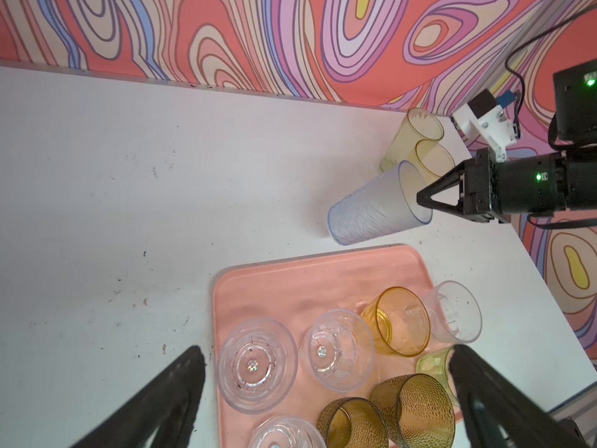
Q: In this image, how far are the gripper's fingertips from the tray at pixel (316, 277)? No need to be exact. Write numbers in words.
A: thirty-three centimetres
